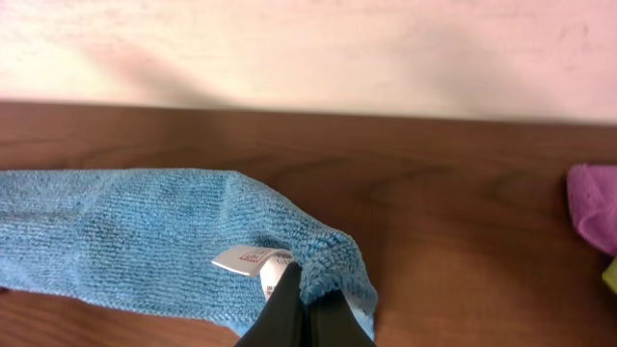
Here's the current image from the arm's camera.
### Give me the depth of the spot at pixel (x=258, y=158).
Depth: 39.0 cm.

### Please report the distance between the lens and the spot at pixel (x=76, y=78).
The camera is 47.7 cm from the spot at pixel (x=76, y=78).

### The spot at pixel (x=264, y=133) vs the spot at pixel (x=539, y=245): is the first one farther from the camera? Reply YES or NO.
YES

